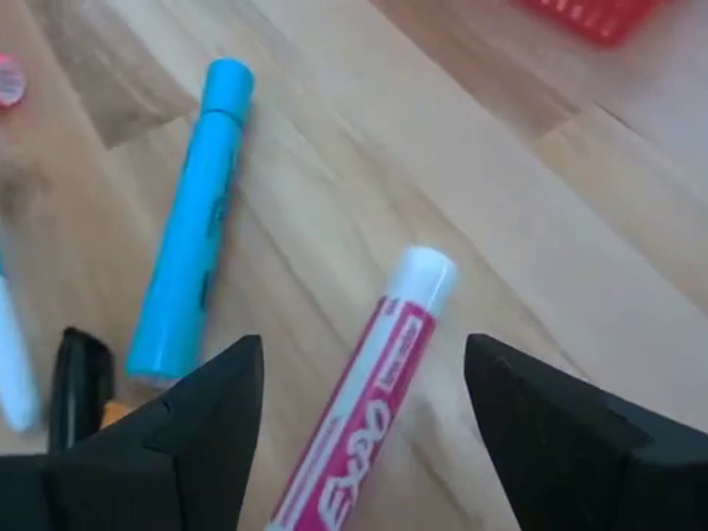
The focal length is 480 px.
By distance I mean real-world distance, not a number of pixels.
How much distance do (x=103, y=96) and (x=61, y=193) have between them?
4.8cm

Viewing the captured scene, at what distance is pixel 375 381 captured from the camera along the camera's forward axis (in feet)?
0.406

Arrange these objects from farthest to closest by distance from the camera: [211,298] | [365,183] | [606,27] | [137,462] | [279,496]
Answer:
1. [606,27]
2. [365,183]
3. [211,298]
4. [279,496]
5. [137,462]

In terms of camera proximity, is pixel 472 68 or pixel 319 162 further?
pixel 472 68

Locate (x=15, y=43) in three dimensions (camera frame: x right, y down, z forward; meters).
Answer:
(-0.149, -0.098, 0.198)

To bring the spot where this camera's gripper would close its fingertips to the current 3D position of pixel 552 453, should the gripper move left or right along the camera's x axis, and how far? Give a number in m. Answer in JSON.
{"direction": "right", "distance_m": 0.028}

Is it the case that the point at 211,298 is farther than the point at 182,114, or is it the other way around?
the point at 182,114

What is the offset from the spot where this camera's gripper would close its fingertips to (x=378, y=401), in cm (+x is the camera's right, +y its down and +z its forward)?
(0.4, 1.6, 1.3)

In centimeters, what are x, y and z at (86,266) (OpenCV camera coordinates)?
(-8.9, 0.0, 15.2)

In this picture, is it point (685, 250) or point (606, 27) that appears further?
point (606, 27)

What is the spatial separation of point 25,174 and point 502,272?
0.568 feet

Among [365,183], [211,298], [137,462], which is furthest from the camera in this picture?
[365,183]

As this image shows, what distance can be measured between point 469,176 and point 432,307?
0.202ft

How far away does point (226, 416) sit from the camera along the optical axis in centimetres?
7.5

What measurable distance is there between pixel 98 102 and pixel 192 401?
16.3 centimetres

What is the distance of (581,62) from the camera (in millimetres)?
203

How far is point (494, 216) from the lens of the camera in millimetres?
168

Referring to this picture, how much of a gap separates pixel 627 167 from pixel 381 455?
13.5 cm

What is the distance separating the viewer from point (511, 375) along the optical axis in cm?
8.6

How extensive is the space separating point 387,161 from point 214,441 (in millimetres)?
129

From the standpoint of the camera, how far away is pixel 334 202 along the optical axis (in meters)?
0.168

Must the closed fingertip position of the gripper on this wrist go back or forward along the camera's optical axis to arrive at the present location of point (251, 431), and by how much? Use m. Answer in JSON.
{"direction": "back", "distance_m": 0.018}

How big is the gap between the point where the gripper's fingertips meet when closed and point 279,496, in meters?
0.050

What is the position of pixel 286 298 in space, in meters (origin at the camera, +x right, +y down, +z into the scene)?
(-0.021, 0.011, 0.151)

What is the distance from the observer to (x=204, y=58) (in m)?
0.197

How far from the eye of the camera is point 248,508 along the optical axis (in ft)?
0.405

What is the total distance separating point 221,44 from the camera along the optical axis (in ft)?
0.661
